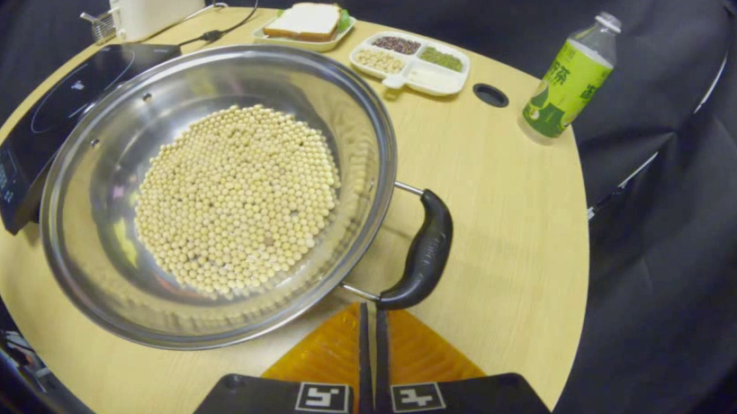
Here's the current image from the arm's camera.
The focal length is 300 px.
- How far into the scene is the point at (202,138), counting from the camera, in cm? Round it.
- about 22cm
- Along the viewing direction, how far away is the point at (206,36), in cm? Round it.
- about 35cm
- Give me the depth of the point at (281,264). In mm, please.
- about 183mm
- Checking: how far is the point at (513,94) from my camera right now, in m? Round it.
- about 0.37m
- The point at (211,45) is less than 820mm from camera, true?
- yes
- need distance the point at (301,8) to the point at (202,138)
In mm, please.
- about 357mm
